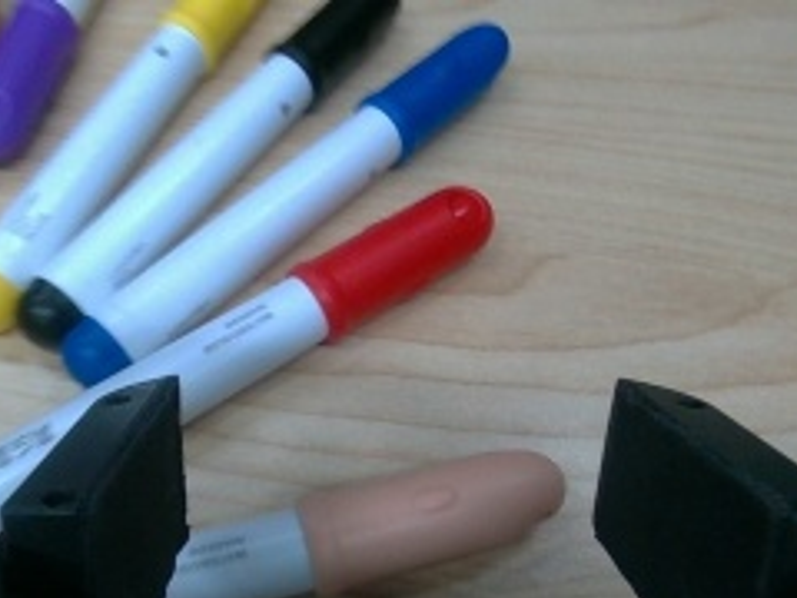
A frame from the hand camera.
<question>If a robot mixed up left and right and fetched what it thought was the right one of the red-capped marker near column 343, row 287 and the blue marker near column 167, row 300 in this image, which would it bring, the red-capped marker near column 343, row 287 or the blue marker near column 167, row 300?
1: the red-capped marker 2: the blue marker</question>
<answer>2</answer>
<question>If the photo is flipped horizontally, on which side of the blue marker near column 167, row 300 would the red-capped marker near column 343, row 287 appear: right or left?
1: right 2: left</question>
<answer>2</answer>
